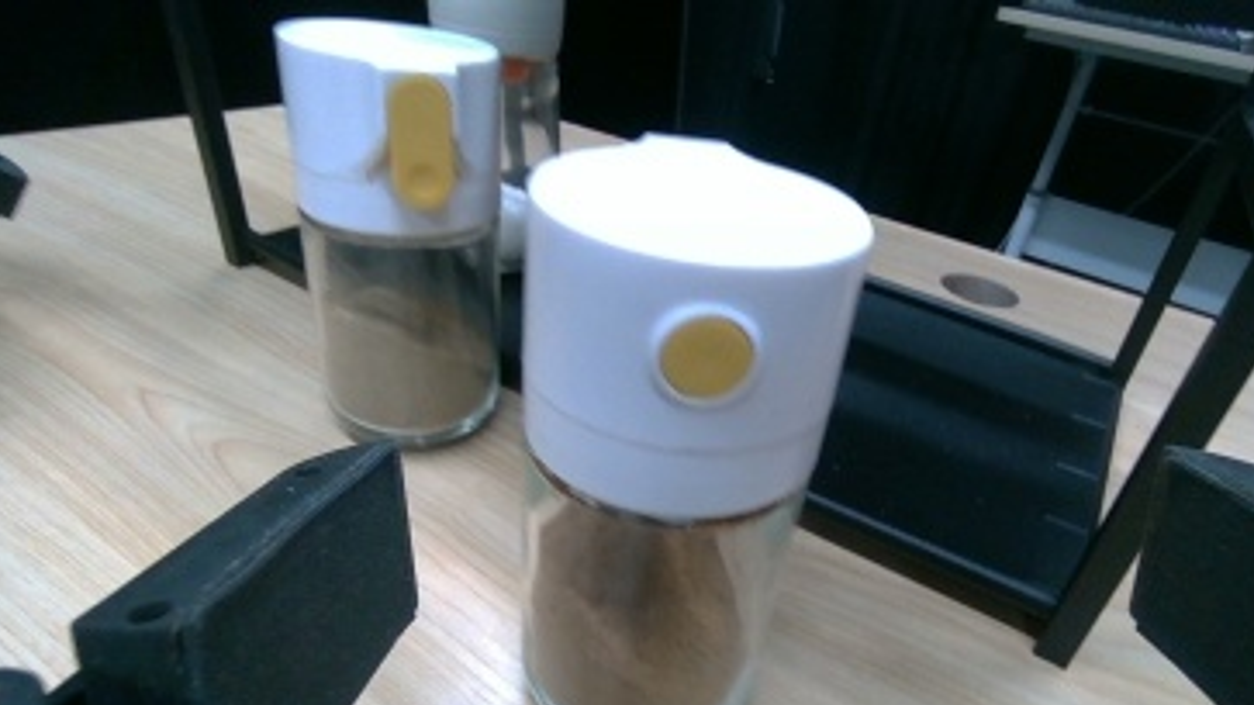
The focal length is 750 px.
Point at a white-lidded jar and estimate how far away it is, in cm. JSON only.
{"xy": [696, 250], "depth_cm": 10.7}
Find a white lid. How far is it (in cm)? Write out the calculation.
Pixel: (392, 84)
Endpoints: (288, 126), (495, 126)
Size in pixels = 495 - 288 = 207 px
Actual size ≈ 5.5 cm
Distance = focal length × actual size / size in pixels = 750 × 5.5 / 207 = 19.9 cm
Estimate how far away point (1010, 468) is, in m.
0.289
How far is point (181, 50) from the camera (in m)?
0.308
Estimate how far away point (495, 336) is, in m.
0.266
